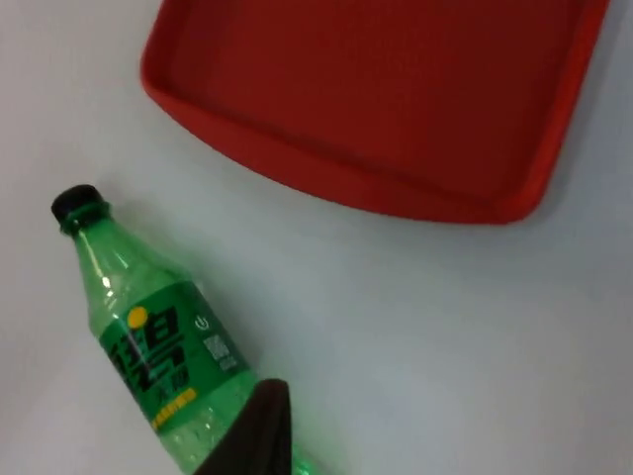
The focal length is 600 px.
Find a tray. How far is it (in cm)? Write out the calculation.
Position in the image: (376, 100)
Edges: (166, 112), (572, 112)
Size in the image = 572 − 166 = 406 px
Actual size ≈ 23.8 cm
Distance = focal length × actual size ÷ size in the image = 600 × 23.8 ÷ 406 = 35.2 cm
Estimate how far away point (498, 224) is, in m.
0.337
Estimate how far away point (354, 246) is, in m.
0.360
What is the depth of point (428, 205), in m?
0.341
